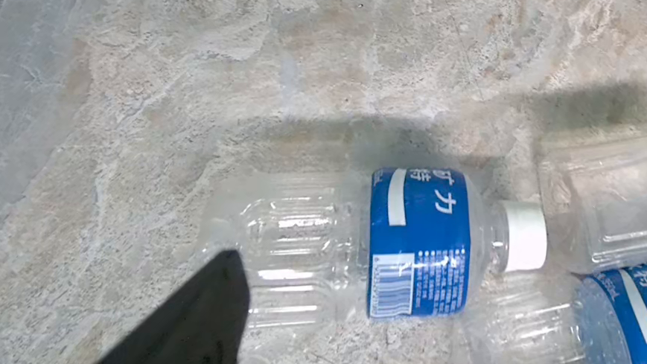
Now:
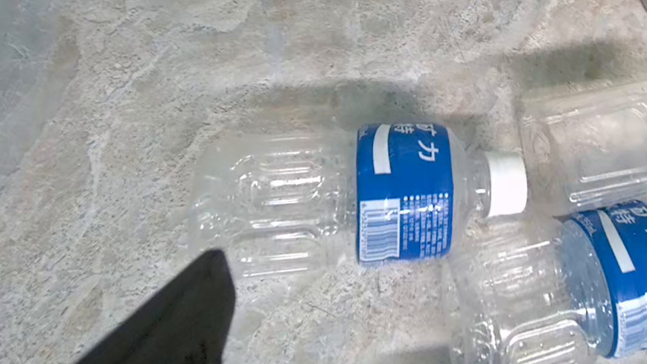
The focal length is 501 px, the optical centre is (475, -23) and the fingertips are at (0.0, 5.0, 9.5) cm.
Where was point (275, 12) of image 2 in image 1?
[291, 41]
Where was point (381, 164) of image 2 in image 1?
[395, 214]
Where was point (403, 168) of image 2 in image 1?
[419, 219]
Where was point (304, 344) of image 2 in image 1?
out of view
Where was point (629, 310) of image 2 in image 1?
out of view
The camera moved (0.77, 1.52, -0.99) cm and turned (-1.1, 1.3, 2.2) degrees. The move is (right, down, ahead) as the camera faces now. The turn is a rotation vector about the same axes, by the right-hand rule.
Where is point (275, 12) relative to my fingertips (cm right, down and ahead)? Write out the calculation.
In image 1: (291, 41)
Lens distortion: small
With the camera's turn undone = (291, 41) rotated by (1.1, -1.3, -2.2) degrees = (281, 39)
Disparity in y = 39 - 12 = 27 px
Pixels from centre = 39 - (-23) = 62 px
Depth = (focal length * move down - pixels from centre * move ahead) / disparity = (501 * 1.52 - 62 * (-0.99)) / 27 = (761.52 - (-61.38)) / 27 = 822.9 / 27 = 30.5 cm
Right of the camera = (x - centre x) * depth / focal length = (275 - 475) * 30.5 / 501 = -12.2 cm
Down from the camera = (y - centre y) * depth / focal length = (12 - (-23)) * 30.5 / 501 = 2.1 cm
From the fingertips = (right, down, depth) - fingertips = (-12.2, 2.1, 30.5) - (0.0, 5.0, 9.5) = (-12.2, -2.9, 21.0) cm
Between the fingers? no
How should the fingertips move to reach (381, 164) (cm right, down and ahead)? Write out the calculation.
In image 1: (395, 214)
Lens distortion: small
With the camera's turn undone = (395, 214) rotated by (1.1, -1.3, -2.2) degrees = (393, 206)
Disparity in y = 206 - 164 = 42 px
Pixels from centre = 206 - (-23) = 229 px
Depth = (focal length * move down - pixels from centre * move ahead) / disparity = (501 * 1.52 - 229 * (-0.99)) / 42 = (761.52 - (-226.71)) / 42 = 988.23 / 42 = 23.5 cm
Right of the camera: about -4.4 cm
Down from the camera: about 8.2 cm
From the fingertips = (right, down, depth) - fingertips = (-4.4, 8.2, 23.5) - (0.0, 5.0, 9.5) = (-4.4, 3.2, 14.0) cm
Between the fingers? no
